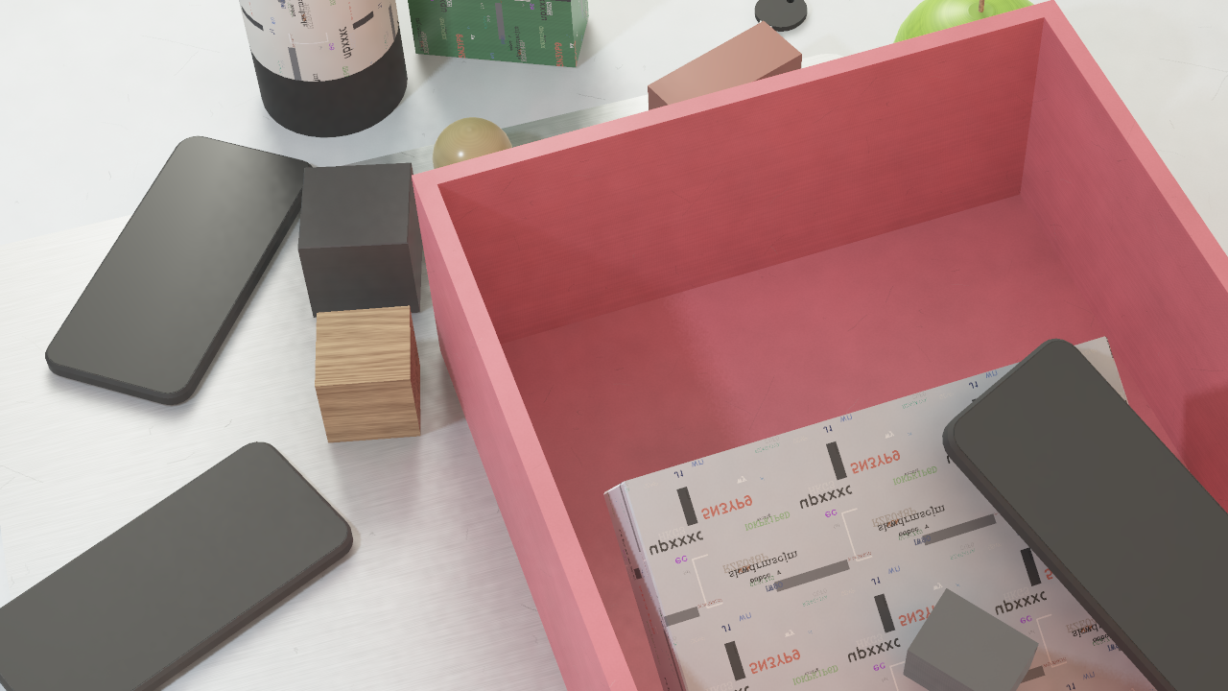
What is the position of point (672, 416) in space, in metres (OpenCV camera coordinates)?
(0.026, 0.032, 1.052)

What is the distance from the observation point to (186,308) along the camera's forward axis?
1.098m

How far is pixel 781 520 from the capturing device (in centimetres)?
87.9

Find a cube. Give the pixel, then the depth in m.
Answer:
[360,238], 1.063 m

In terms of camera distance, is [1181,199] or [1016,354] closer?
[1181,199]

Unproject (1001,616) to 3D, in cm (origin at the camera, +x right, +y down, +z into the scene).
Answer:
(14.8, 10.3, 88.6)

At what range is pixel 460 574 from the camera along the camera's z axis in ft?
3.304

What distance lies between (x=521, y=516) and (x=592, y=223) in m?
0.155

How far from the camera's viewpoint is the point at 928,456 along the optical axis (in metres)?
0.890

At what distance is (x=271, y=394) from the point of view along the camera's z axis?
107.3cm

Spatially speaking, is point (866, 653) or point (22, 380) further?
point (22, 380)

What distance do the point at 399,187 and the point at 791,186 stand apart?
0.598 feet

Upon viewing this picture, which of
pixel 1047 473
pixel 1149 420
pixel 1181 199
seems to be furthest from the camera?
pixel 1149 420

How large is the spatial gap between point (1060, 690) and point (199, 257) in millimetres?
470

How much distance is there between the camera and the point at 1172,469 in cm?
88.5

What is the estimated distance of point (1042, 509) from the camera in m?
0.861

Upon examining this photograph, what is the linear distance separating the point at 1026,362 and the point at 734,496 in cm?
12.3

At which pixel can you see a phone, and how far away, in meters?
(180, 271), 1.112 meters

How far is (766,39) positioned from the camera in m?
1.153
